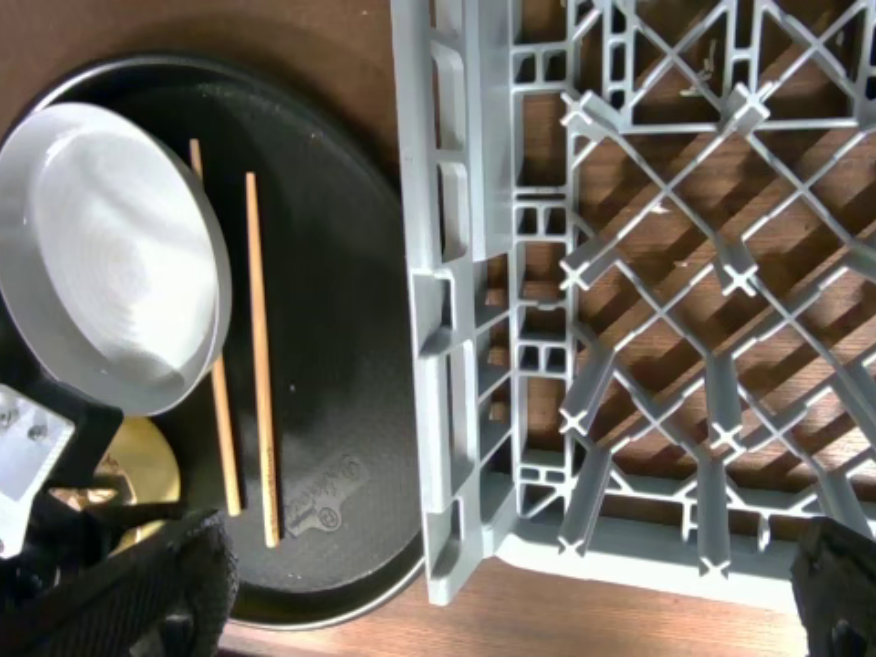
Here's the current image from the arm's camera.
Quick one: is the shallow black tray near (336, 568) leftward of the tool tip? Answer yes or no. Yes
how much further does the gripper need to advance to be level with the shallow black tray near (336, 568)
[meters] 0.216
